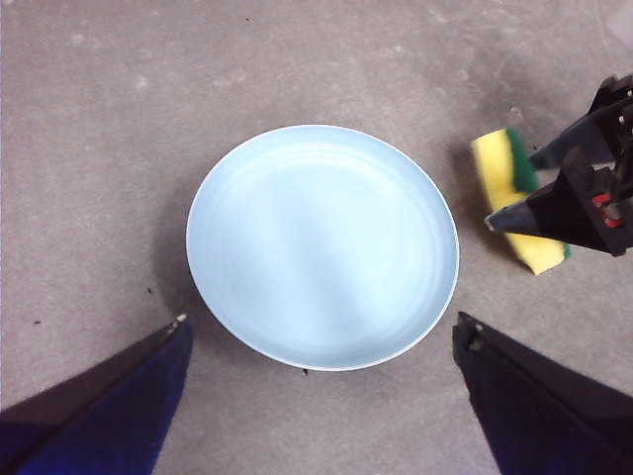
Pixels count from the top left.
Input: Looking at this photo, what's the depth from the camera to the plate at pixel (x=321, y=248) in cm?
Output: 35.0
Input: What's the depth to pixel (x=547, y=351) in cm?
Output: 33.9
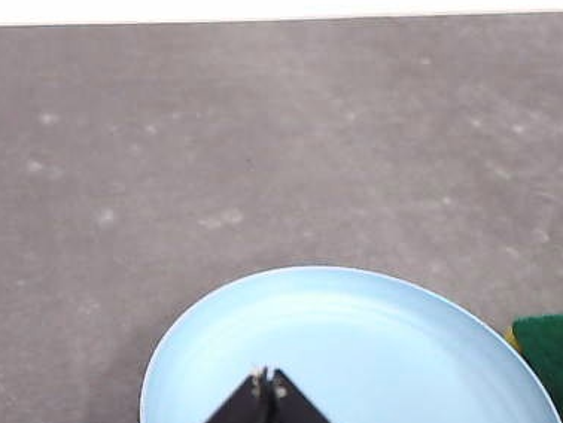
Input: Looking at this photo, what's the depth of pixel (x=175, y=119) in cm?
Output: 58.3
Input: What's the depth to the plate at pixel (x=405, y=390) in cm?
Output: 35.6
